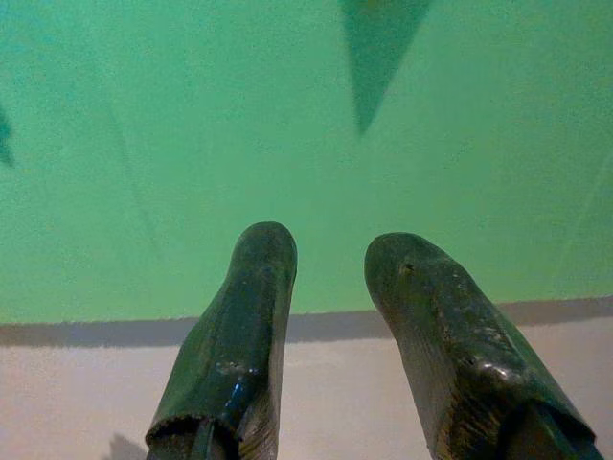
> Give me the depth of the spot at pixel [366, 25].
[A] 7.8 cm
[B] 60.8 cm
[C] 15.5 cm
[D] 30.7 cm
[C]
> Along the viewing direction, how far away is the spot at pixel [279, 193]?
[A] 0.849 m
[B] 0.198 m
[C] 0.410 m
[B]
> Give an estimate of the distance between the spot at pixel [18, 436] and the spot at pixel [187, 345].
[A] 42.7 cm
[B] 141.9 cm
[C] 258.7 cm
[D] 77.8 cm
[A]
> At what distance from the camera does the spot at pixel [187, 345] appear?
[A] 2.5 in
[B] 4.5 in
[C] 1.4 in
[A]
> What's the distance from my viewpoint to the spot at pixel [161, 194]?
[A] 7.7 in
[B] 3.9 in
[A]
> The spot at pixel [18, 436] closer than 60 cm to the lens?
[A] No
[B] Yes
[B]
